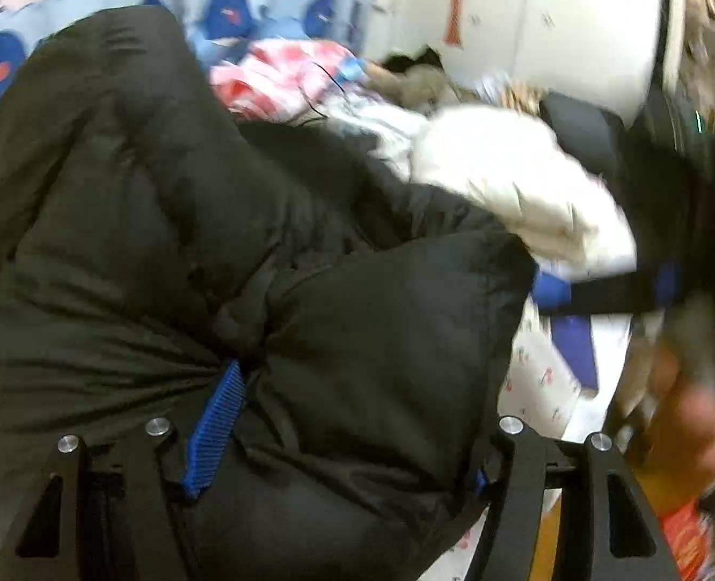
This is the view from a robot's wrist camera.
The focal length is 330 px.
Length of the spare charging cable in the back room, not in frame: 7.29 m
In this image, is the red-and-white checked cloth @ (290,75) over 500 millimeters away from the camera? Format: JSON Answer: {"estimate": true}
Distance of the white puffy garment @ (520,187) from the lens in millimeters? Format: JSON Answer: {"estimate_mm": 383}
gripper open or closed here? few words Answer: Open, jaws wide apart
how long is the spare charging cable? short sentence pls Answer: The spare charging cable is 7.29 m long.
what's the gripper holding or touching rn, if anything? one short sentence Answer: It's touching a black puffy fabric item that's bunched up between its jaws.
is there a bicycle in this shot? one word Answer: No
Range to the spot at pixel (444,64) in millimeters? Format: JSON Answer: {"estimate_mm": 1246}
